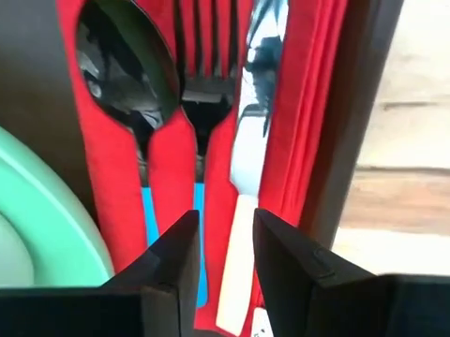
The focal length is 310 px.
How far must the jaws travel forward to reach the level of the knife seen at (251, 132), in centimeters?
4.3 cm in the pointing direction.
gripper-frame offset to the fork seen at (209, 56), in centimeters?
Using the gripper's own axes, the move from the fingertips to the fork seen at (209, 56) is 0.6 cm left, 5.6 cm up and 4.0 cm forward.
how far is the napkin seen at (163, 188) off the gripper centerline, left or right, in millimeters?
Estimate: 29 mm left.
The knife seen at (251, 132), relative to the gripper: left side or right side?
My answer: right.
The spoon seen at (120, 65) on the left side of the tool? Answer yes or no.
Yes
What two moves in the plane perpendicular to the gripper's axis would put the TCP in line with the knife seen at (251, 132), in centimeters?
To center the knife seen at (251, 132) on the tool axis, the gripper moves 1.4 cm right and 2.2 cm up.
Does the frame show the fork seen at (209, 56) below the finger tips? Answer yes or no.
No.
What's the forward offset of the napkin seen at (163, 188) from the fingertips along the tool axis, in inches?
Something like 2.2 in.
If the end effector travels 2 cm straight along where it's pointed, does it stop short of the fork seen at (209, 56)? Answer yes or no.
Yes
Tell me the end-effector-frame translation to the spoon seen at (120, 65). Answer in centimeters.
Go 4.4 cm left, 5.2 cm up and 4.3 cm forward.
